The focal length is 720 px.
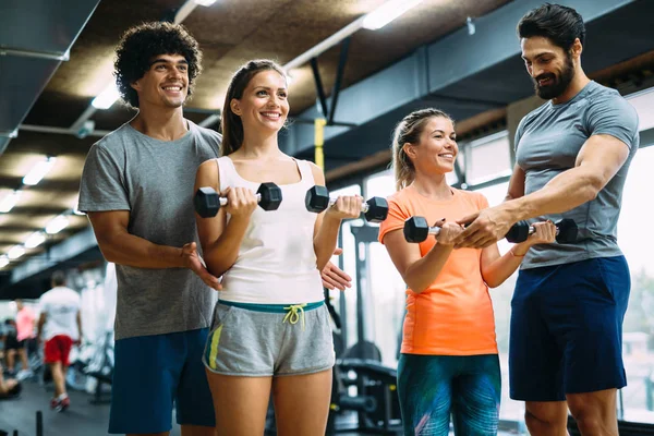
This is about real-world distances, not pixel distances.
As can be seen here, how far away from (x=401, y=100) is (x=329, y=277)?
15.5 feet

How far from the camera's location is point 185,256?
66.8 inches

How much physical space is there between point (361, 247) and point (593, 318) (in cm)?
577

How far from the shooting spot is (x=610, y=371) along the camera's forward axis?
1872 mm

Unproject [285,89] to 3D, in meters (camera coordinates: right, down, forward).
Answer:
(-0.11, -0.34, 1.91)

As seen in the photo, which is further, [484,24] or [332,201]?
[484,24]

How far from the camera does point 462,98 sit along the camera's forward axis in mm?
6238

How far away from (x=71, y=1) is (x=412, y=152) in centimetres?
240

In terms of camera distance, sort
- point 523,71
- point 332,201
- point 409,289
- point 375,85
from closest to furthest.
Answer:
1. point 332,201
2. point 409,289
3. point 523,71
4. point 375,85

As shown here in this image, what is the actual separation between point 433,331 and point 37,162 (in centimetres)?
890

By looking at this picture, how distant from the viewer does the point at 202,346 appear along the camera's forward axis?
1.88 metres

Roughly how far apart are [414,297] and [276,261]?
1.81 ft

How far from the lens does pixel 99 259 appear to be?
58.7ft

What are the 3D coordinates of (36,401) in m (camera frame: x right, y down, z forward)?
(-3.96, 2.51, 9.85)

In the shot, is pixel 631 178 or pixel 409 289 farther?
pixel 631 178

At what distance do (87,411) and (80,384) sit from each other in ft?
15.4

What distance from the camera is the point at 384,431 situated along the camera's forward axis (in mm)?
6160

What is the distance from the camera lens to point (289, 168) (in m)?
1.88

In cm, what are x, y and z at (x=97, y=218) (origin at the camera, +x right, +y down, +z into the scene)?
(-59, 0, 186)

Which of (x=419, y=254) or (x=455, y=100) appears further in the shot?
(x=455, y=100)

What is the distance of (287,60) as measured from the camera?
662 cm

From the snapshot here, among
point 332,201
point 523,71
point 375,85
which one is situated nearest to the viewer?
point 332,201

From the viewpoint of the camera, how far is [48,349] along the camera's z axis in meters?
8.10
